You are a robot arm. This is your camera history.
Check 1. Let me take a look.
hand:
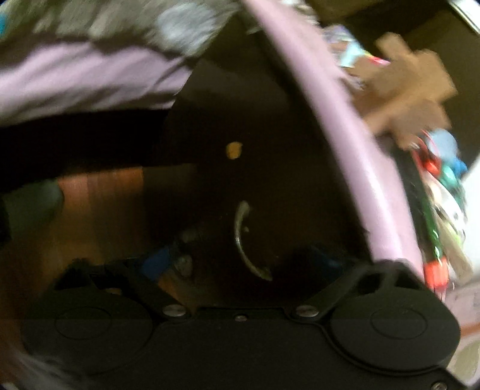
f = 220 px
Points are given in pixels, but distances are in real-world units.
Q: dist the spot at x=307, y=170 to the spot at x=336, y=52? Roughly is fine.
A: 155 millimetres
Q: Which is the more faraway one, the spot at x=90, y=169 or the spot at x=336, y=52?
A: the spot at x=90, y=169
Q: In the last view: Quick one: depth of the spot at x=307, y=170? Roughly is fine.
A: 157 millimetres
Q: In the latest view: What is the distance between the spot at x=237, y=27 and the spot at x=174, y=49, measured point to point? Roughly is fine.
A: 113 millimetres
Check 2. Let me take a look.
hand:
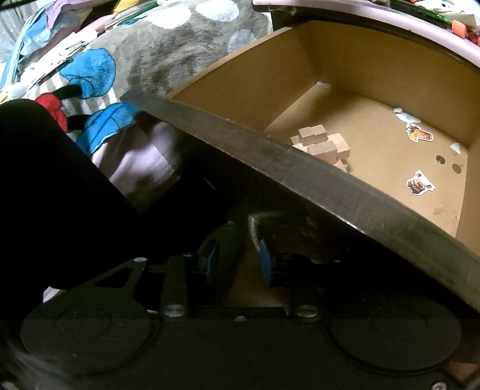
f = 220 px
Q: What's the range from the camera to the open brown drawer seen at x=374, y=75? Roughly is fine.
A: 299 millimetres
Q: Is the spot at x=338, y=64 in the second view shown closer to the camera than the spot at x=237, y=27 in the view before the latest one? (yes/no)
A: no
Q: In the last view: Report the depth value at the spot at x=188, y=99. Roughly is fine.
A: 232 millimetres
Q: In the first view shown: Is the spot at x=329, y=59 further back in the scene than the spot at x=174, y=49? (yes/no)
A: no
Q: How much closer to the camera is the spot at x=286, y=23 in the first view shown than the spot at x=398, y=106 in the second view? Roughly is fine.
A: 166 millimetres
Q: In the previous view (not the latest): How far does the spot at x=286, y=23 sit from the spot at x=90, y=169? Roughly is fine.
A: 454 millimetres
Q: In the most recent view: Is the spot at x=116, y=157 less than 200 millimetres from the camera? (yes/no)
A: no
